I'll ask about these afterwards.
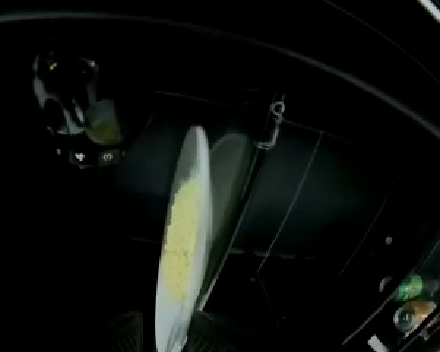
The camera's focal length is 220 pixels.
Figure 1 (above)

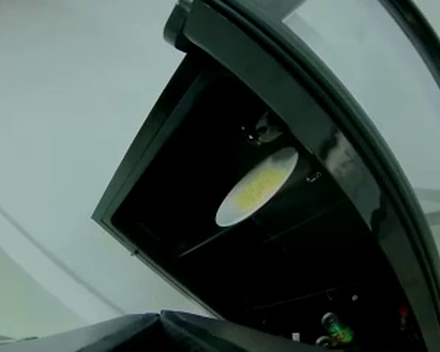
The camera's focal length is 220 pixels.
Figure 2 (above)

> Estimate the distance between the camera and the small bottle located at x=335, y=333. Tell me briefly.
53.0 cm.
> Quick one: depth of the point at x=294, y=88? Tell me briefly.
Roughly 14.0 cm from the viewpoint.
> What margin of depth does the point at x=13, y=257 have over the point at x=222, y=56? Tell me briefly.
Just about 36.7 cm.
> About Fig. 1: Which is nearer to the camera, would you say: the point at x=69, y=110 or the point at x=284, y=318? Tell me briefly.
That would be the point at x=69, y=110.
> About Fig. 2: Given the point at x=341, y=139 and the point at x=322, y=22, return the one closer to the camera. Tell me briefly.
Going with the point at x=341, y=139.
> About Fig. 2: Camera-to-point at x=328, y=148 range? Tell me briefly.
About 15.9 cm.
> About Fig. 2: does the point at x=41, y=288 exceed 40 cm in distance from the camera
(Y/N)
Y
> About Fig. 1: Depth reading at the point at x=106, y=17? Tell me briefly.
The point at x=106, y=17 sits about 3.7 cm away.
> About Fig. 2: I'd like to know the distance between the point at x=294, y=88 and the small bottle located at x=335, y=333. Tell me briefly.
My estimate is 69.5 cm.
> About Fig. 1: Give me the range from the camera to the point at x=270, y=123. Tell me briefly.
7.3 cm from the camera.
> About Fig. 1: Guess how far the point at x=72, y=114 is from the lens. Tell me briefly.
Approximately 7.0 cm.
